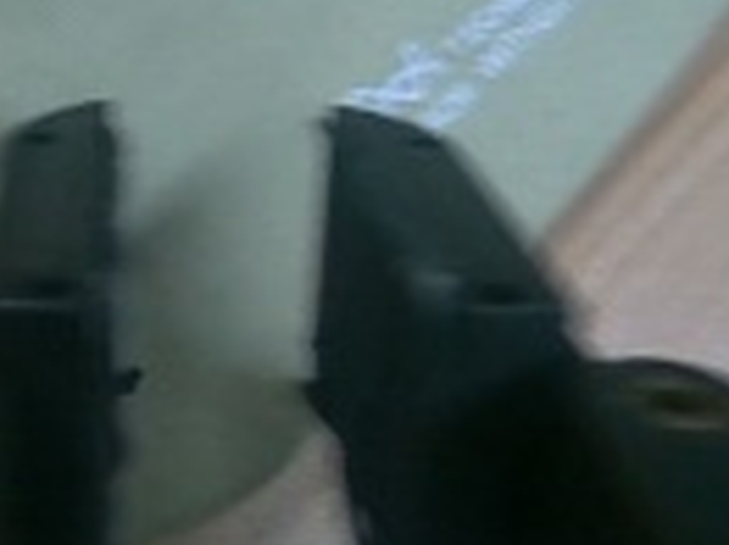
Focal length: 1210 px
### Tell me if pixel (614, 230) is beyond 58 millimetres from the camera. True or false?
true

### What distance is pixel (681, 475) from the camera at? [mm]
70 millimetres

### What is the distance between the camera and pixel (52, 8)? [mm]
115 millimetres

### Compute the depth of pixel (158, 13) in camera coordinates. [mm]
119 millimetres

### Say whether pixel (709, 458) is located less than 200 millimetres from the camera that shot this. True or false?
true

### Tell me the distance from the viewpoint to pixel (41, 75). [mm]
112 millimetres

